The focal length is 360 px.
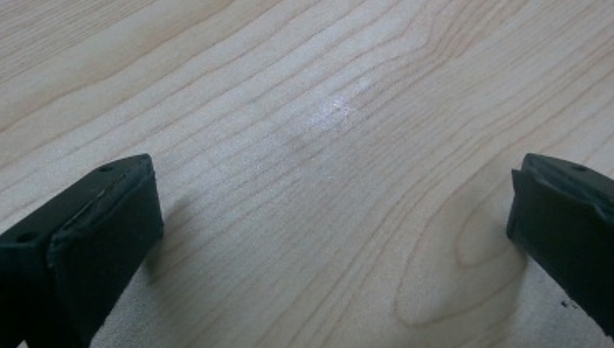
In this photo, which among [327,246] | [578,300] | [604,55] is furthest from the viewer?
[604,55]

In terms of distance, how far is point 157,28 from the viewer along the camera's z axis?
0.123 metres

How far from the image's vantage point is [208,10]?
0.414ft

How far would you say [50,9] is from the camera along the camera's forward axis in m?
0.126

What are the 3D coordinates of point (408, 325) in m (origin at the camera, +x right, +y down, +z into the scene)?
(0.026, 0.038, 0.090)

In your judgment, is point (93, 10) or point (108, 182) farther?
point (93, 10)

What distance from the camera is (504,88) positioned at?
0.378 feet

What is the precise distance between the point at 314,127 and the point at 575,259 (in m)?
0.071

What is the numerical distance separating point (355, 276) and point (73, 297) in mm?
63

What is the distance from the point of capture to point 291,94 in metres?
0.114

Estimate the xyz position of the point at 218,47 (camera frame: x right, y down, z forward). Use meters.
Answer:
(-0.030, -0.043, 0.121)

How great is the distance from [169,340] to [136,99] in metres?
0.072

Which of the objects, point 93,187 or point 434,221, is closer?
point 93,187

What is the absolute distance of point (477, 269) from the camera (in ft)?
0.312

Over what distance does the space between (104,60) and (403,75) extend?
0.099 meters

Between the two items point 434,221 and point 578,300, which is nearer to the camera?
point 578,300

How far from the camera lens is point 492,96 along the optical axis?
0.114 m

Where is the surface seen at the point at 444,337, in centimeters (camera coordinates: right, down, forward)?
(3.5, 4.1, 8.9)

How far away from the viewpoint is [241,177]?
0.104 meters

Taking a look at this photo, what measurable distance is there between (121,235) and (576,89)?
138 millimetres

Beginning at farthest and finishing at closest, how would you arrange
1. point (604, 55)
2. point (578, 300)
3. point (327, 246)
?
point (604, 55)
point (327, 246)
point (578, 300)

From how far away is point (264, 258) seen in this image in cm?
9.6

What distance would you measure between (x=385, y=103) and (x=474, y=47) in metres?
0.039
